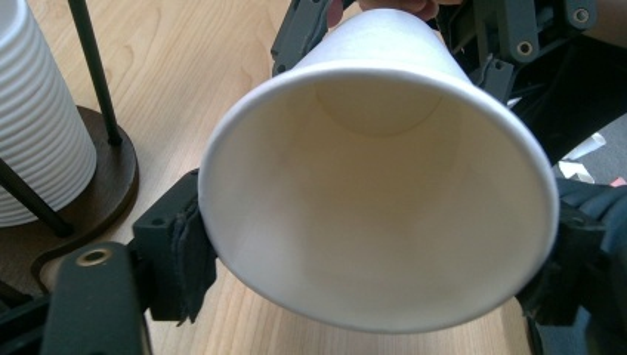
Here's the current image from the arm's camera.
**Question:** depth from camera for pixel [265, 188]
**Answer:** 3.6 inches.

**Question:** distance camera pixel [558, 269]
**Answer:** 2.6 inches.

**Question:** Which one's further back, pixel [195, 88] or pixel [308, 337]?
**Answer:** Pixel [195, 88].

